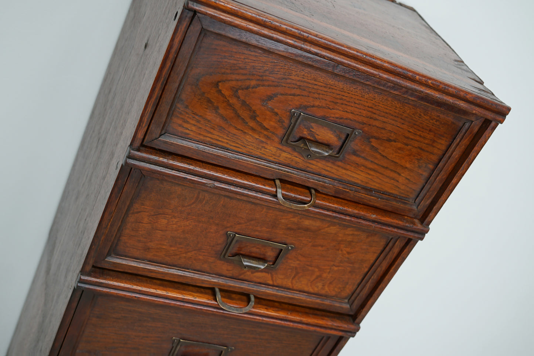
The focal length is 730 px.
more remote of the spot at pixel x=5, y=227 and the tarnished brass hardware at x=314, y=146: spot at pixel x=5, y=227
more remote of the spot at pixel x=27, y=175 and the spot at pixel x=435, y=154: spot at pixel x=27, y=175
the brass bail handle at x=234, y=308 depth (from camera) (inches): 36.5
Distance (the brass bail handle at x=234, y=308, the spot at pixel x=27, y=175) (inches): 17.9
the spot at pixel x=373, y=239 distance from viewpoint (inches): 37.3
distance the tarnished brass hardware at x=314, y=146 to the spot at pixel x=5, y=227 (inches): 23.9
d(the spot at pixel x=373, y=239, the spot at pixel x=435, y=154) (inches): 5.5
